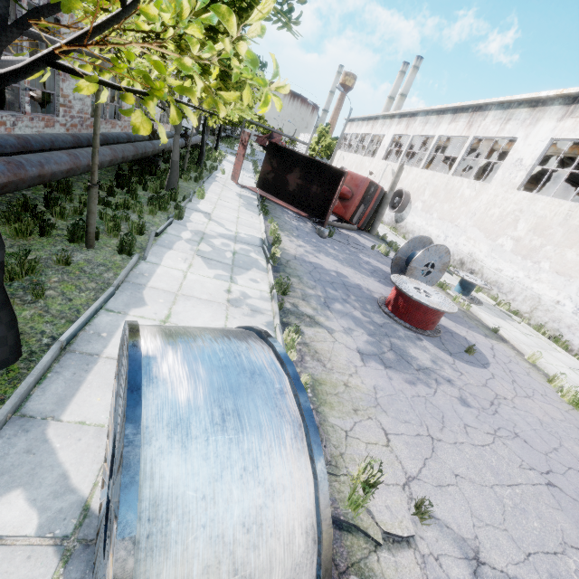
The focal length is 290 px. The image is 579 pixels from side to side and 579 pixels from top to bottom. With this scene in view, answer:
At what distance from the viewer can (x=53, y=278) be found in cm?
486

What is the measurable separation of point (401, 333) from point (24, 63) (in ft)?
26.4

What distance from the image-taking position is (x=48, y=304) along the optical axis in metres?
4.32

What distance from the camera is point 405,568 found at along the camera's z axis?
9.61 ft

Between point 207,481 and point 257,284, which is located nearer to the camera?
point 207,481

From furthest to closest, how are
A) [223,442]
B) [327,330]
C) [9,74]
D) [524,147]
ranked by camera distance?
[524,147] > [327,330] > [9,74] > [223,442]

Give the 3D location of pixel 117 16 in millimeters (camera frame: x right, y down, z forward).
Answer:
(-1487, -2354, 2498)

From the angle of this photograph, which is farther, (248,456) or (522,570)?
(522,570)

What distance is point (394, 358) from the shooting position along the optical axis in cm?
649

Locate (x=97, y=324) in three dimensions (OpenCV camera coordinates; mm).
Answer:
(-2864, 519, 4312)

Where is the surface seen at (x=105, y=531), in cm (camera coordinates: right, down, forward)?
(-117, 154, 184)

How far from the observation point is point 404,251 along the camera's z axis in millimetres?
11297

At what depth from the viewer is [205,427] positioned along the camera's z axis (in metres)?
1.29

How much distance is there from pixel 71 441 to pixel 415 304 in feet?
25.7

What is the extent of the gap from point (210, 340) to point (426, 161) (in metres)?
27.3

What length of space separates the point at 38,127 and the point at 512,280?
838 inches

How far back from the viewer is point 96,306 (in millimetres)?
4426

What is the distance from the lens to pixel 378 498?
346 cm

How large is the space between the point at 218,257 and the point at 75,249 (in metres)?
3.13

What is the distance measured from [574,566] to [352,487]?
308 centimetres

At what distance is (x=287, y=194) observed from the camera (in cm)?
1850

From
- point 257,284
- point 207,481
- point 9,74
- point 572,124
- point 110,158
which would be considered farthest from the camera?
point 572,124

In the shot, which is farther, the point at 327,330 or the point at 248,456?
the point at 327,330
